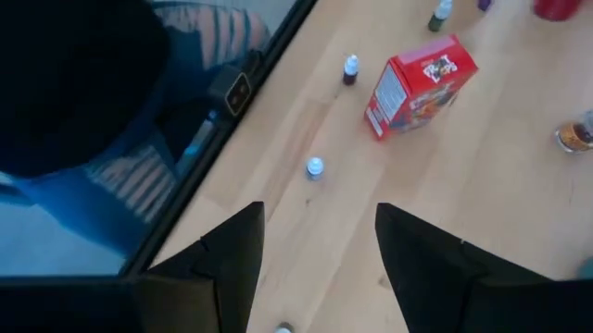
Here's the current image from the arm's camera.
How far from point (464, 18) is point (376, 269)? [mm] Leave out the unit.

374

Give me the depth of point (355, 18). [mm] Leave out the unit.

437

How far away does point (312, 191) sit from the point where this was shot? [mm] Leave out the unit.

364

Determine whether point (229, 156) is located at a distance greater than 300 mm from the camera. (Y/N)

Y.

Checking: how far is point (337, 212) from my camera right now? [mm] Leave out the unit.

356

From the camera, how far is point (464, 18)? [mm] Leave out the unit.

429

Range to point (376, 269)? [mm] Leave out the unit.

336

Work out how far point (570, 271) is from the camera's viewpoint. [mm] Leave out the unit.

328

